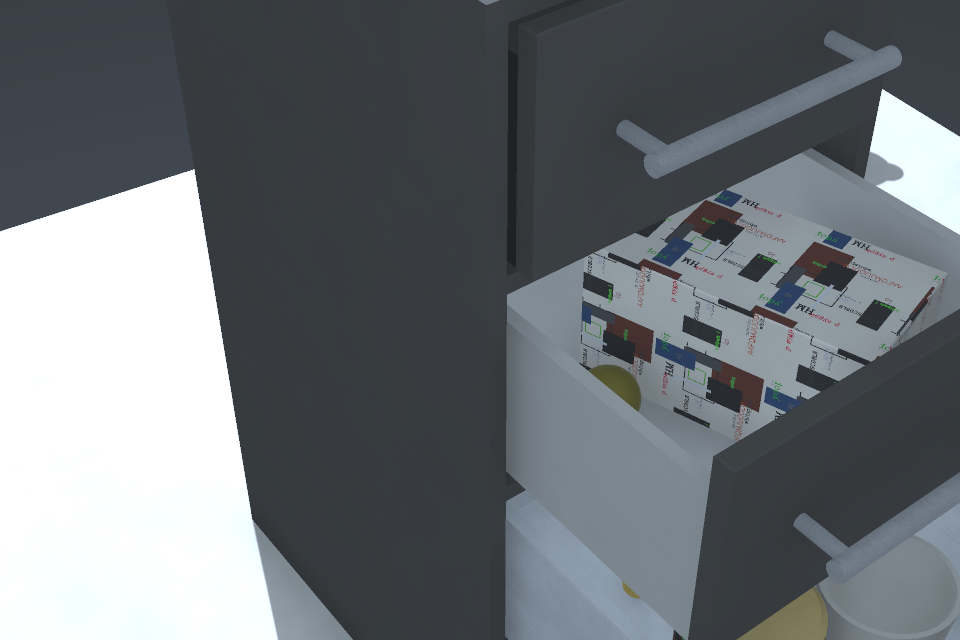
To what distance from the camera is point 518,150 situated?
0.599 meters

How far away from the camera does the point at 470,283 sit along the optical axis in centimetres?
64.7

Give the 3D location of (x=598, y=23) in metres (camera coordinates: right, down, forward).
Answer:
(0.048, -0.120, 0.572)

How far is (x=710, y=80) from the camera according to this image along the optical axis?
636mm

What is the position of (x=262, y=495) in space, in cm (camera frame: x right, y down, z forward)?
(-16.1, 13.0, 104.8)

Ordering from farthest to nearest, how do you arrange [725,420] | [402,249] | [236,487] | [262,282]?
[236,487]
[262,282]
[725,420]
[402,249]

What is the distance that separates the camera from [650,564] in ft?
2.139

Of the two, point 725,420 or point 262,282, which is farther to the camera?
point 262,282

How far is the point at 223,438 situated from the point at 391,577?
32.2cm

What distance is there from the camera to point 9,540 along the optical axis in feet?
3.549

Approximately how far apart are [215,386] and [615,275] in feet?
1.864

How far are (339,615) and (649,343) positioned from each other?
38.1 centimetres

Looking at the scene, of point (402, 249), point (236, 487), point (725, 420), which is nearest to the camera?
point (402, 249)

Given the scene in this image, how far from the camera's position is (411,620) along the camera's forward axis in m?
0.892

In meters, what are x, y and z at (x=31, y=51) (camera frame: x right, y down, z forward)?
(-1.086, -0.650, 3.422)

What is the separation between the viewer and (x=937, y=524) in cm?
81.1

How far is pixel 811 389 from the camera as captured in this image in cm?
69.5

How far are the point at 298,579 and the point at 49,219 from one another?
544mm

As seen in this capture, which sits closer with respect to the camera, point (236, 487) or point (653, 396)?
point (653, 396)

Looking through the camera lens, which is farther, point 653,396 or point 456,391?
point 653,396

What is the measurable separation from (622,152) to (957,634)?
387 mm

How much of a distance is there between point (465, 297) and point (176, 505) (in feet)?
1.742

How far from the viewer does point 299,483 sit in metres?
0.966
